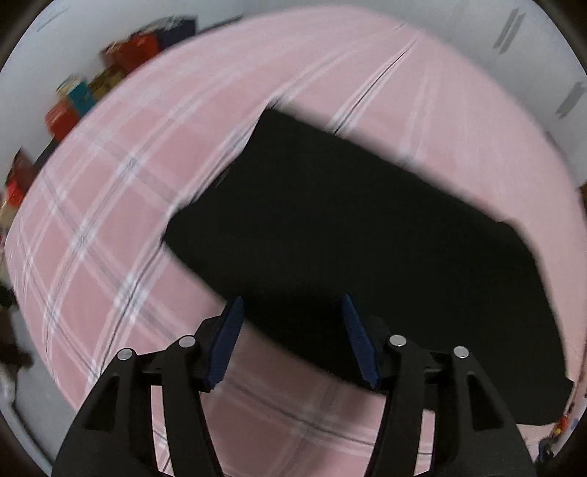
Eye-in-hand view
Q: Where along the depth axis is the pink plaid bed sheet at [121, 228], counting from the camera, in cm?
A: About 15 cm.
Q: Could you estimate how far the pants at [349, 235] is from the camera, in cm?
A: The pants at [349, 235] sits about 16 cm away.
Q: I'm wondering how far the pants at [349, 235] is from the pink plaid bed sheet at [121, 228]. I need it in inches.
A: ~7 in
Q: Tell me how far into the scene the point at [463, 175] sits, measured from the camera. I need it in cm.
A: The depth is 22 cm.
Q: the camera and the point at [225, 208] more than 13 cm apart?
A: Yes.
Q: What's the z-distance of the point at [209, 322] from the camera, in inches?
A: That's 4 in.
